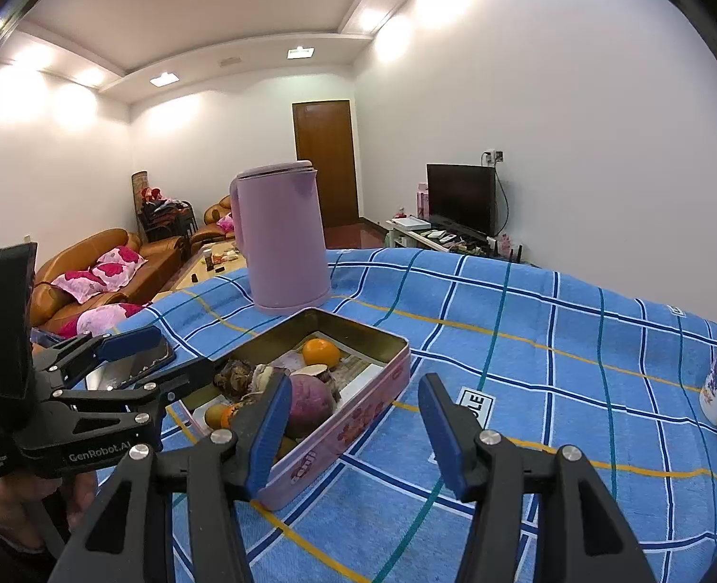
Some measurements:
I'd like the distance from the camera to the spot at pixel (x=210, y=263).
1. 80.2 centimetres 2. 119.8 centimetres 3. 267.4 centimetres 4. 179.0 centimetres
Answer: 4.
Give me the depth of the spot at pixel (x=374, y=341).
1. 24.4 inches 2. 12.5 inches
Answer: 2.
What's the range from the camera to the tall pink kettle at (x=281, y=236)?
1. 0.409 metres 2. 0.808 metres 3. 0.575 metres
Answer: 1.
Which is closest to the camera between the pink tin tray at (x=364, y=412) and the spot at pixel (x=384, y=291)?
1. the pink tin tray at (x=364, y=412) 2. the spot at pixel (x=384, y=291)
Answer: 1.
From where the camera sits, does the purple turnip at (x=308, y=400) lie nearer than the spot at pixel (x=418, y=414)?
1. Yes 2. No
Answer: 1.
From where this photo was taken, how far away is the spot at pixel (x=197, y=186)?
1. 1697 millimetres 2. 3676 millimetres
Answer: 2.
